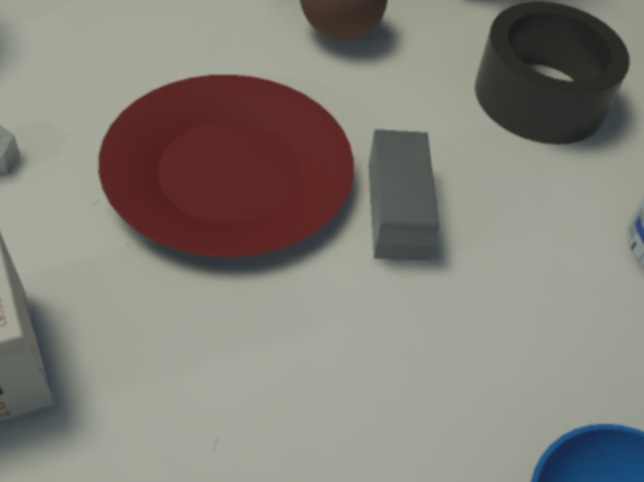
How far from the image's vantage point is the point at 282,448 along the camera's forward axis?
399 millimetres

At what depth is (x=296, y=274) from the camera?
0.47 m

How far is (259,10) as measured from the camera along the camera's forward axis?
0.62 meters

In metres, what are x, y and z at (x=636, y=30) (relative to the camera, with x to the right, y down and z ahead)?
(0.268, -0.180, 0.650)

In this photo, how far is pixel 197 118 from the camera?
0.54m

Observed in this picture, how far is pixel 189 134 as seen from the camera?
0.53 metres

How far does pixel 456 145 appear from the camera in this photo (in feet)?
1.79

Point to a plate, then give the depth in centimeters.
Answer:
[225,165], 51.3 centimeters

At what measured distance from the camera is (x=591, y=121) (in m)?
0.55

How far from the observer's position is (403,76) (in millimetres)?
589
